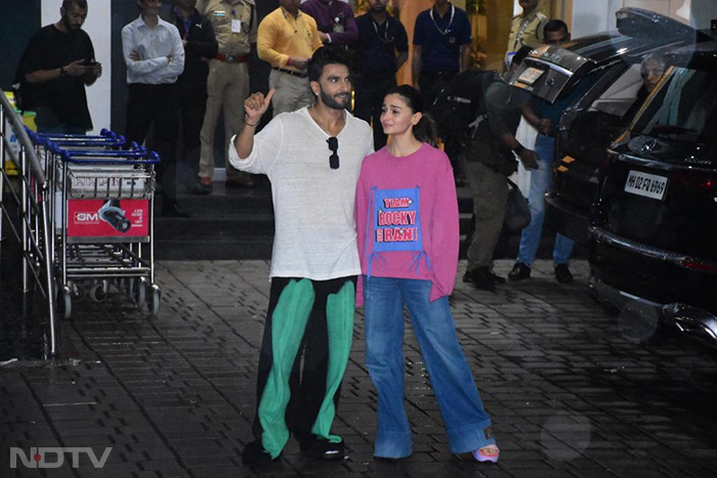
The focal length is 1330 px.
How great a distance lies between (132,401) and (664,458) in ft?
9.71

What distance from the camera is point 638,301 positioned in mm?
7824

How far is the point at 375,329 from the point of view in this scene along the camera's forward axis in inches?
255

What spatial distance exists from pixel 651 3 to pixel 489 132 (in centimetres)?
559

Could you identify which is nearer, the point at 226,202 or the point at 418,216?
the point at 418,216

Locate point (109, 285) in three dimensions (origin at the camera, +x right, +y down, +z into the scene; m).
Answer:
(-1.98, 0.37, 10.55)

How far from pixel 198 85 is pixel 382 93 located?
1976 mm

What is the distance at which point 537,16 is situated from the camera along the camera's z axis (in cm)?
1417

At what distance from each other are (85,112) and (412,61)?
12.2ft

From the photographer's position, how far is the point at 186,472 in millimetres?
6285

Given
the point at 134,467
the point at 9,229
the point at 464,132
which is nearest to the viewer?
the point at 134,467

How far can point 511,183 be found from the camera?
36.9ft

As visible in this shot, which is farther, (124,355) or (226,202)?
(226,202)

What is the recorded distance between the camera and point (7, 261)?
12062 millimetres

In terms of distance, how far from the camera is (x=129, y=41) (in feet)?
42.5

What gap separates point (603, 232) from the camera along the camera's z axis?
8.38 meters

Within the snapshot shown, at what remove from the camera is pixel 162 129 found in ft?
43.2

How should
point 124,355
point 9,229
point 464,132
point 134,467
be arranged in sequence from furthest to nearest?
1. point 9,229
2. point 464,132
3. point 124,355
4. point 134,467

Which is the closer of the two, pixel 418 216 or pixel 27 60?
pixel 418 216

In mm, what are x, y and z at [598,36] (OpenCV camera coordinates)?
(2219, -1874, 12250)

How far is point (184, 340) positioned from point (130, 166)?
5.10 feet

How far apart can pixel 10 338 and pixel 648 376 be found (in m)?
4.32

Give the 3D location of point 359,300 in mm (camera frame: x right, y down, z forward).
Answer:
(3, 305, 6574)
